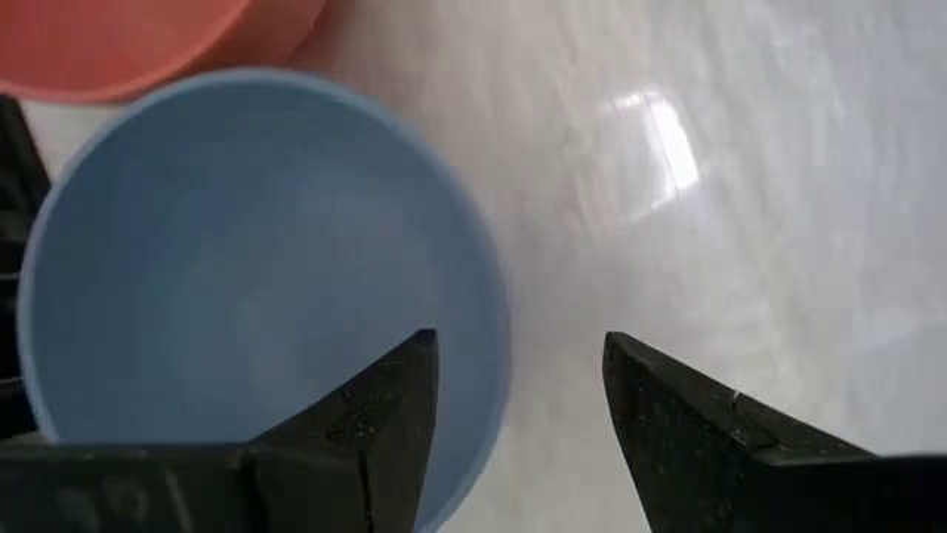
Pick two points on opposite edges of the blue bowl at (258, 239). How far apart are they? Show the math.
True size ≈ 14.1 cm
Opposite edges: (36, 225), (506, 332)
Size in pixels = √((506 − 36)² + (332 − 225)²) = 482 px
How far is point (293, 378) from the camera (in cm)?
19.7
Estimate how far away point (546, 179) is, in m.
0.191
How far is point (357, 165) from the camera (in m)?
0.169
